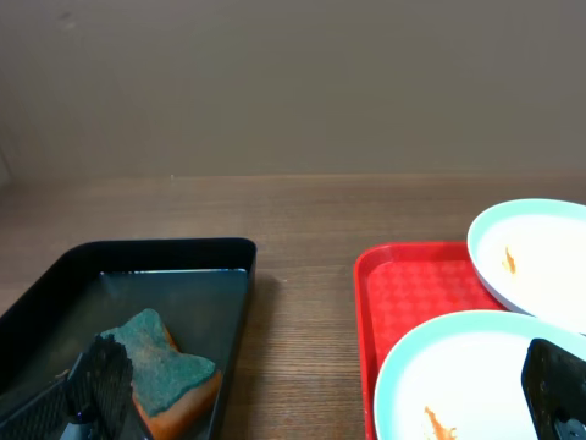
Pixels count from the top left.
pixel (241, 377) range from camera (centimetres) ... 30
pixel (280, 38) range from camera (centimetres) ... 53
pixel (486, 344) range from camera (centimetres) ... 29
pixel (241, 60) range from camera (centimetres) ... 55
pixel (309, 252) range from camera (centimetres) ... 43
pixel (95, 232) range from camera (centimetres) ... 51
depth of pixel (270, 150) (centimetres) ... 61
